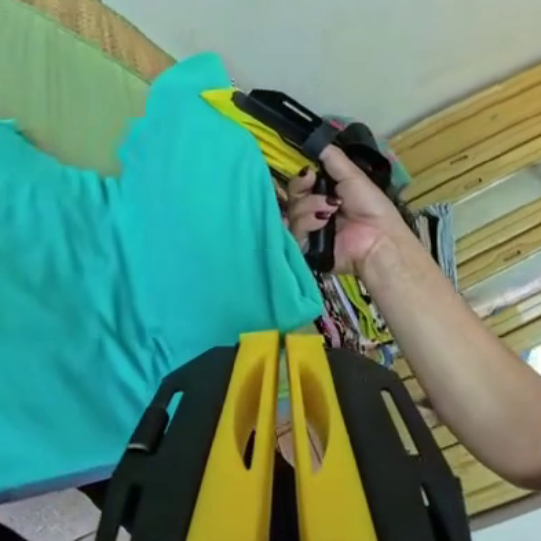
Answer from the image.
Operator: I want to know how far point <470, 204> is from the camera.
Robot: Looks like 1.740 m.
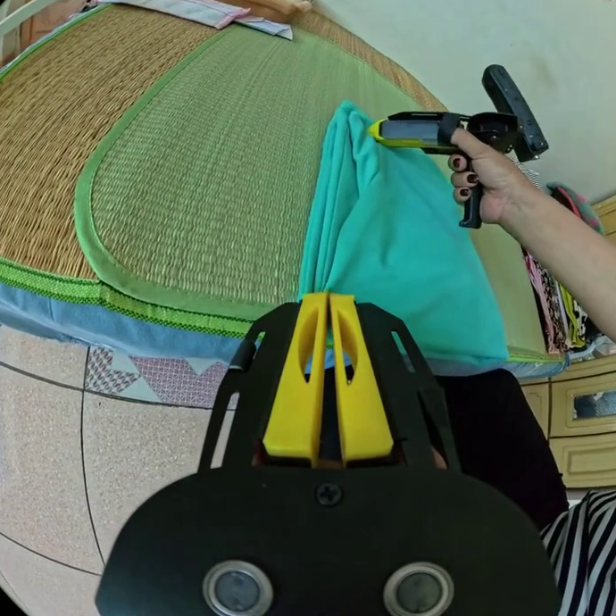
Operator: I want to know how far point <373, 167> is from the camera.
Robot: Looks like 0.280 m.
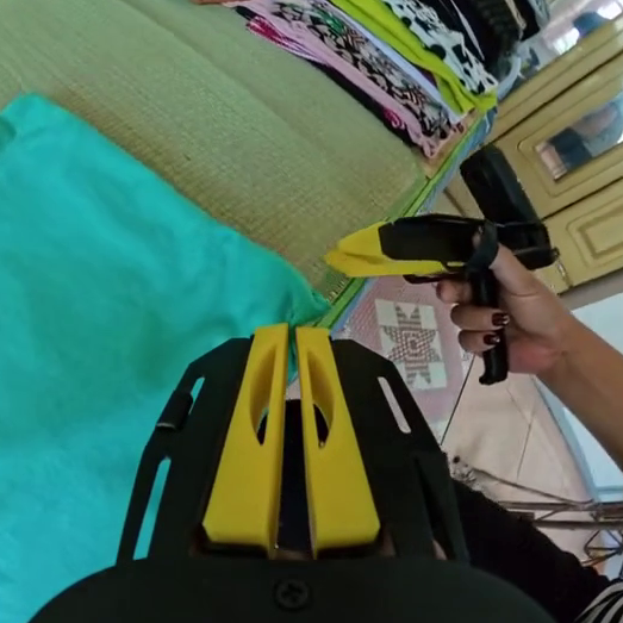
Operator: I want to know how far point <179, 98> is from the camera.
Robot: Looks like 0.355 m.
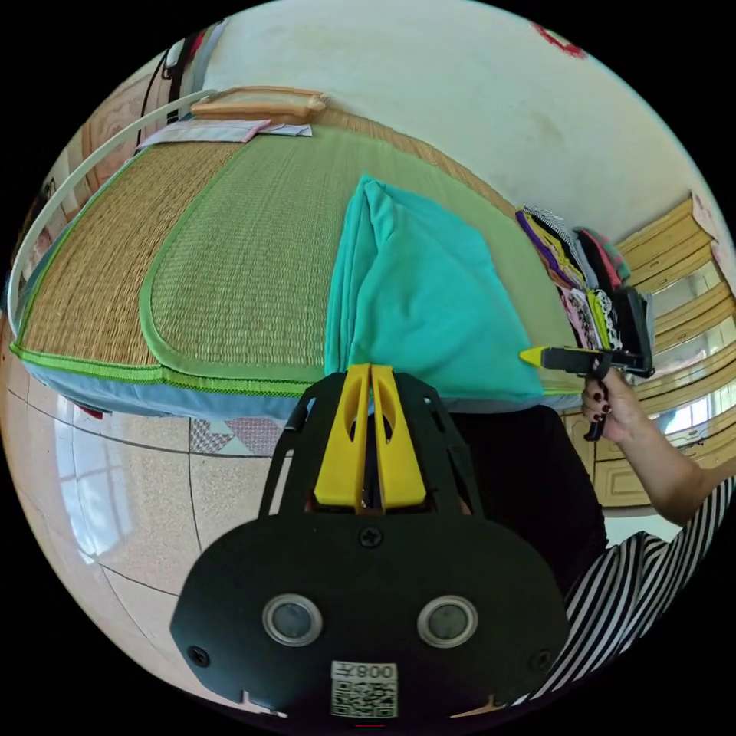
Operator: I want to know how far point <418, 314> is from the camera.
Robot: Looks like 0.236 m.
